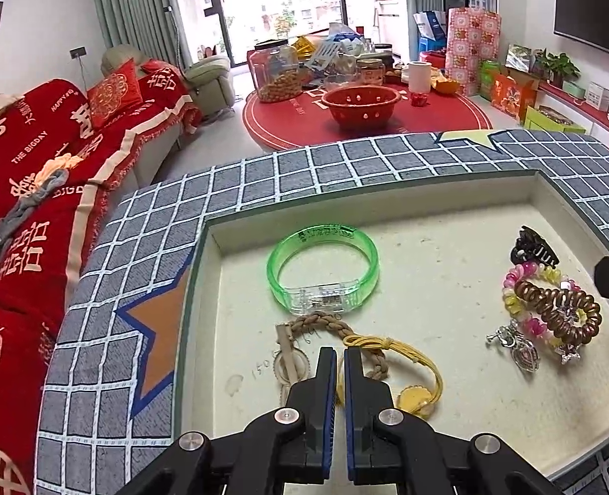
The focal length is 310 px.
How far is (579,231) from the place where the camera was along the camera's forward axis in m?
0.170

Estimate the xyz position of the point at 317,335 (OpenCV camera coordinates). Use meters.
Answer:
(0.007, 0.051, 0.174)

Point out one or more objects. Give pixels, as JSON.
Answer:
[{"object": "green bangle", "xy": [323, 267]}, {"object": "yellow cord bracelet", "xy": [414, 375]}]

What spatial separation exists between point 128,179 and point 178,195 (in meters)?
0.979

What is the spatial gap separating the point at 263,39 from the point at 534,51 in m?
3.471

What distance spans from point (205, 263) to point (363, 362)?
0.416ft

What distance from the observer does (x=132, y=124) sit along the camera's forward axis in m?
1.263

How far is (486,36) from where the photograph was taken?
1.667m

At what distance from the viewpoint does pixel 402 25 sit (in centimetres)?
265.0

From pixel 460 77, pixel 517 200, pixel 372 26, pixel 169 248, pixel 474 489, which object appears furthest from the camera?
pixel 372 26

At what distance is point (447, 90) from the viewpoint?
0.797m

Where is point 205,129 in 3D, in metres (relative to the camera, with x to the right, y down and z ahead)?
(-0.784, -0.915, 2.184)

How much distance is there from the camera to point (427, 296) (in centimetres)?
17.9

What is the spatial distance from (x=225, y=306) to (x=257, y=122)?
2.436ft

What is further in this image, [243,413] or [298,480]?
[243,413]

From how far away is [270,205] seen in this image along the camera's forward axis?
0.739 feet

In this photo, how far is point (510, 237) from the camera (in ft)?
0.663

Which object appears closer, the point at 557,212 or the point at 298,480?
the point at 298,480
